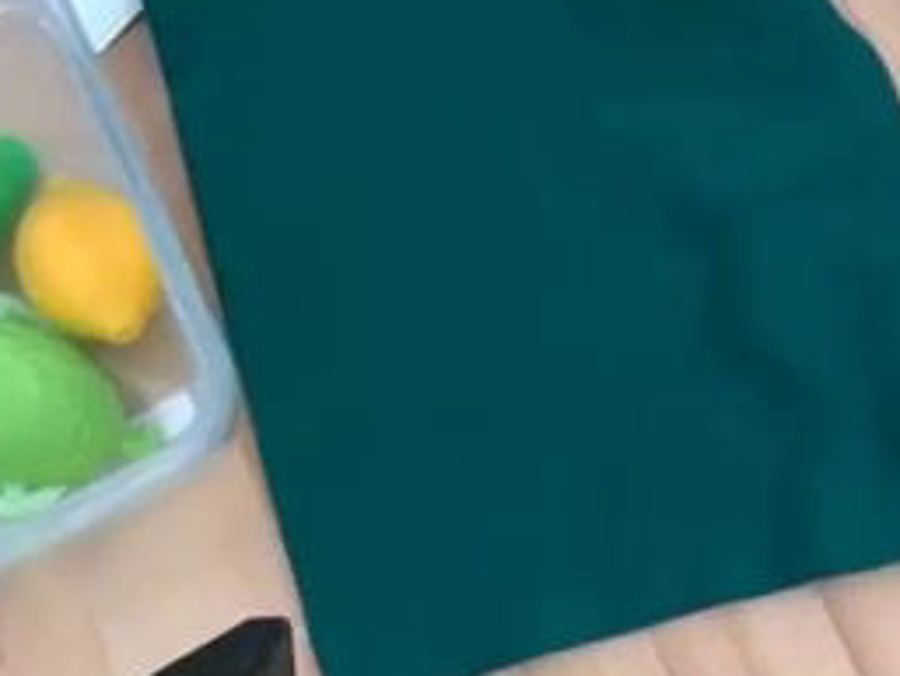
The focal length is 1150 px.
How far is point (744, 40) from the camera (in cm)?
36.4
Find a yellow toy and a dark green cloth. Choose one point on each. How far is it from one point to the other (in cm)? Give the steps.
Yellow toy: at (89, 274), depth ≈ 33.6 cm
Dark green cloth: at (632, 390), depth ≈ 35.7 cm
Gap across the image ≈ 16.5 cm
Depth gap = 35.7 - 33.6 = 2.1 cm
Straight-line distance = √(gap across the image² + depth gap²) = √(16.5² + 2.1²) = 16.6 cm
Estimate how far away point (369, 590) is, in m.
0.35
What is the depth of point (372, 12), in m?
0.38
